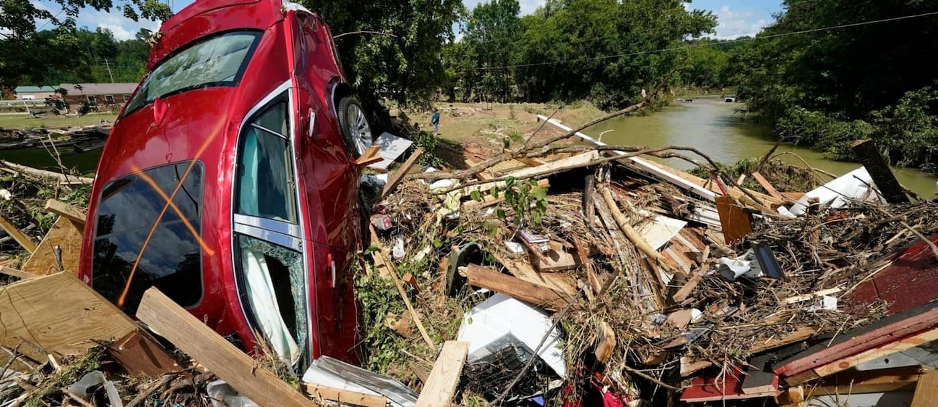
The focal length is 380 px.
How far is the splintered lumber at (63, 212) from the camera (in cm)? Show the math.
Edge pixels: (46, 202), (86, 218)
Real size: about 32.2 cm
Size in the image = sqrt((86 - 46)^2 + (218 - 202)^2) = 43 px
Distance from the camera = focal length * real size / size in the image = 380 * 32.2 / 43 = 284.6 cm
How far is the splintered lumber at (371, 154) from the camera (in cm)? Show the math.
Edge pixels: (356, 164), (381, 156)
Real size: about 24.3 cm
Size in the image = sqrt((381 - 356)^2 + (164 - 156)^2) = 26 px
Distance from the camera = focal length * real size / size in the image = 380 * 24.3 / 26 = 355.2 cm
